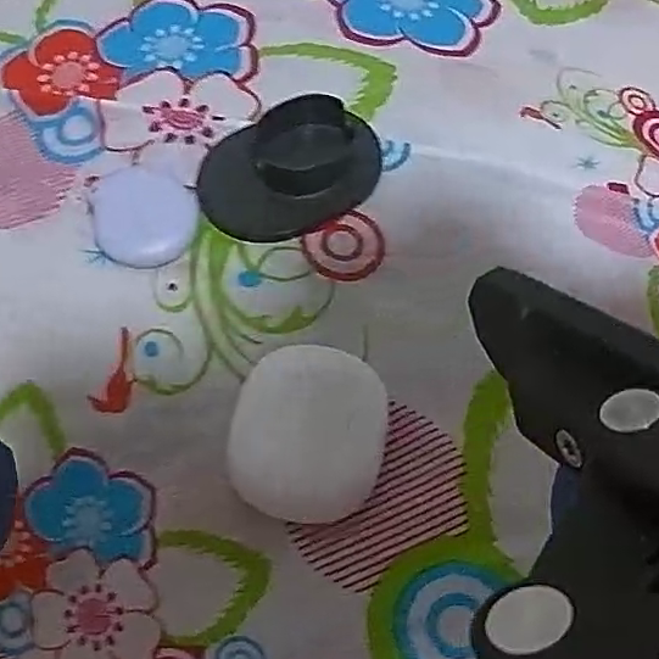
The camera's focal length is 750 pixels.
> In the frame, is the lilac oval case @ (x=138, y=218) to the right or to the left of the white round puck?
Left
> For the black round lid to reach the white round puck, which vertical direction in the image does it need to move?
Down
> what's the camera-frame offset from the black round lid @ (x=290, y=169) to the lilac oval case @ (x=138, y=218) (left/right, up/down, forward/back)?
Left: 54 mm; down: 17 mm; forward: 0 mm
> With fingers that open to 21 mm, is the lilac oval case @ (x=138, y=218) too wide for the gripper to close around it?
Yes
